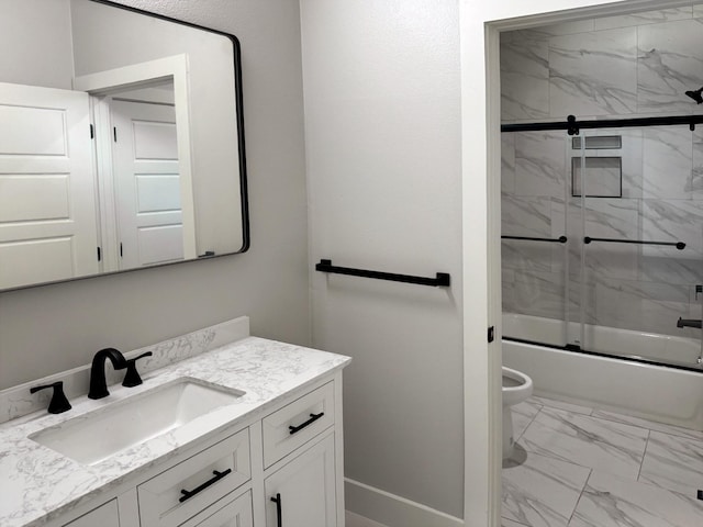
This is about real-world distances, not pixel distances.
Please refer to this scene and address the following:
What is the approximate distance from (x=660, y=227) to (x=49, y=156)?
3431 millimetres

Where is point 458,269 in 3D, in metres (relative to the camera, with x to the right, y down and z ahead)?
(0.37, 0.02, 2.10)

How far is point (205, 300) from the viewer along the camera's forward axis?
2066 mm

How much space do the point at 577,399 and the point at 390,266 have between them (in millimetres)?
1926

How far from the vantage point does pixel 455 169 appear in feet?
6.75

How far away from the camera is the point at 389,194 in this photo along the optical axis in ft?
7.32

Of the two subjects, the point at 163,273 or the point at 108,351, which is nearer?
the point at 108,351

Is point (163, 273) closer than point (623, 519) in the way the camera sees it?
Yes

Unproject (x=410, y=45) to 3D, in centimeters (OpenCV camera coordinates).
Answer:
(21, -76, 211)

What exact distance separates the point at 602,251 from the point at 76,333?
3.27 meters

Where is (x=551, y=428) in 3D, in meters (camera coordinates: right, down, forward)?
(1.09, 0.90, 3.27)

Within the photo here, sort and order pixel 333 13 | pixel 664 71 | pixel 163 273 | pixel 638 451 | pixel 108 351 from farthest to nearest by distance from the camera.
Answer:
1. pixel 664 71
2. pixel 638 451
3. pixel 333 13
4. pixel 163 273
5. pixel 108 351

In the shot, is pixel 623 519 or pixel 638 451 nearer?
pixel 623 519

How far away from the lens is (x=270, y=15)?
2.25 metres

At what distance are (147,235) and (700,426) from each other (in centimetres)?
296

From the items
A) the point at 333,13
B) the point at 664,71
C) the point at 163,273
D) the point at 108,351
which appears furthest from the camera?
the point at 664,71

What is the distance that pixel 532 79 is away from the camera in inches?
157

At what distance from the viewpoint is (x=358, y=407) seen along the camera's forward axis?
244 centimetres

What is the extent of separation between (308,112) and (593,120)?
219 centimetres

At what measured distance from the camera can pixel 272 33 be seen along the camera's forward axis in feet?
7.41

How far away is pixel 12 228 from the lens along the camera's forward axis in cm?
149

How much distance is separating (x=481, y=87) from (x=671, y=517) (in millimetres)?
1883

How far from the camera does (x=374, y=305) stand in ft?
7.73
